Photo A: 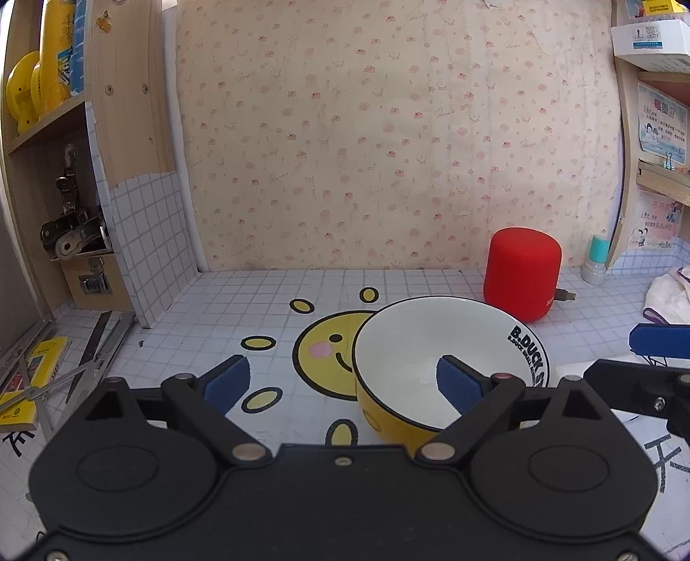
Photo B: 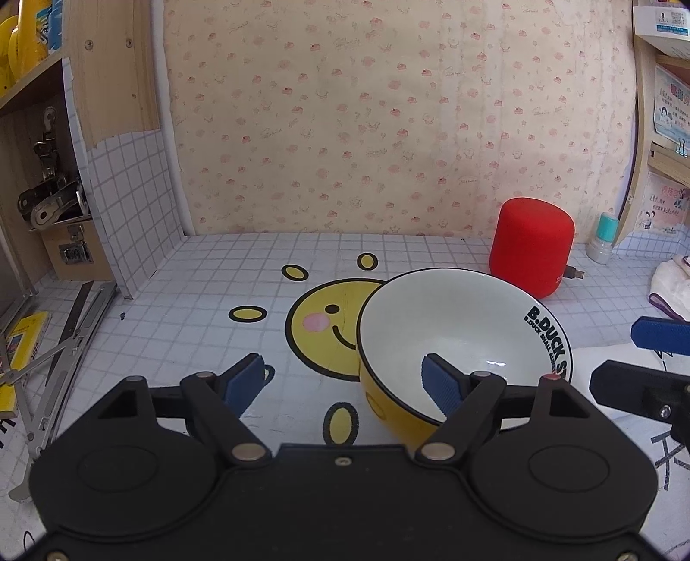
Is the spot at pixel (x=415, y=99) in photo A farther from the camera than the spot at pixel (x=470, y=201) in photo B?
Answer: No.
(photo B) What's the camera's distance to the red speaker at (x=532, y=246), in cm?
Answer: 23.9 centimeters.
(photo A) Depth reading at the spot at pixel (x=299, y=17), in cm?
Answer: 26.5 centimeters.
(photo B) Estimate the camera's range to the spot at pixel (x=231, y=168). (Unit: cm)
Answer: 34.3 centimeters.
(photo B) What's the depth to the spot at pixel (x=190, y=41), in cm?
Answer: 24.5 centimeters.
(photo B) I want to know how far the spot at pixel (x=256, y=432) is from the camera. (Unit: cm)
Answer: 17.3 centimeters.
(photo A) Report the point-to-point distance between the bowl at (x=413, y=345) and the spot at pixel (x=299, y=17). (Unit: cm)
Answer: 35.6 centimeters.
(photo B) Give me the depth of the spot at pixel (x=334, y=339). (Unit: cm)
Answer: 23.9 centimeters.
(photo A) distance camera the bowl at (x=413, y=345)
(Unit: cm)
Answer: 21.2 centimeters.
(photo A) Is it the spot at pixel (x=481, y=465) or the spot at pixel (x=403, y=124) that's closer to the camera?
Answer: The spot at pixel (x=481, y=465).
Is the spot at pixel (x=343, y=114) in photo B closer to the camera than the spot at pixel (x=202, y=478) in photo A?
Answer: No.
